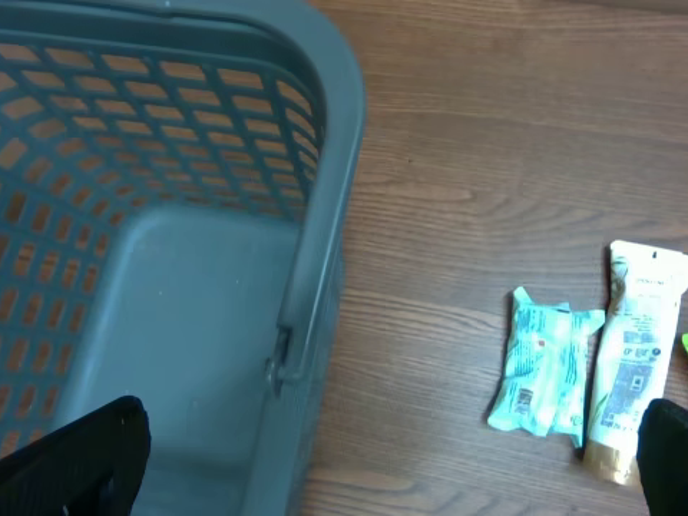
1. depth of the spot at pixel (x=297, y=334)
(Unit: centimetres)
Roughly 18 centimetres from the viewpoint.
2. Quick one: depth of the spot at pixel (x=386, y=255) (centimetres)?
The depth is 47 centimetres.
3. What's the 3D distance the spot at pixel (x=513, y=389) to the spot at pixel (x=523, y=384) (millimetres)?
Just about 9 millimetres.
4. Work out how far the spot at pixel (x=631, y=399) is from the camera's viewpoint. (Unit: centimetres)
The camera is 36 centimetres from the spot at pixel (x=631, y=399).
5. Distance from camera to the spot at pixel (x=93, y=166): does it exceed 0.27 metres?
Yes
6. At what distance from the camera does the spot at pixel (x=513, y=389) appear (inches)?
It's roughly 16 inches from the lens.
